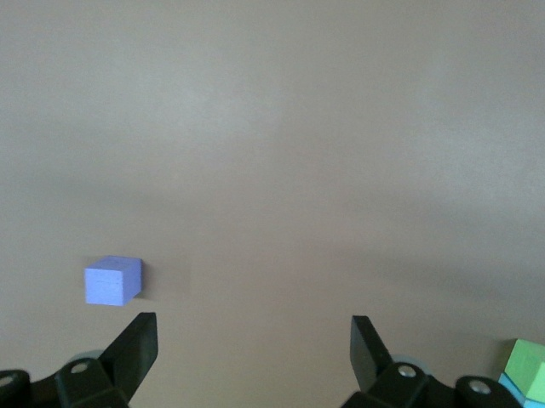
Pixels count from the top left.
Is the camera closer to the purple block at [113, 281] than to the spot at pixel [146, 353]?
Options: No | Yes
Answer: No
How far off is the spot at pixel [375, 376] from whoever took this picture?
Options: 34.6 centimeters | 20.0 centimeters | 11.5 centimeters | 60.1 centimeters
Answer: 11.5 centimeters
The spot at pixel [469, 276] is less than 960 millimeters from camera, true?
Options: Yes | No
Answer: Yes
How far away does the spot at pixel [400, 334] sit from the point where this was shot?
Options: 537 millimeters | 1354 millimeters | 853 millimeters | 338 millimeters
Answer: 537 millimeters
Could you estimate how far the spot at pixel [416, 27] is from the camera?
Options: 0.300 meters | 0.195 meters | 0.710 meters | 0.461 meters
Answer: 0.461 meters
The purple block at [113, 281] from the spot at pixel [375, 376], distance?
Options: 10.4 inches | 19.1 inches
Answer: 19.1 inches
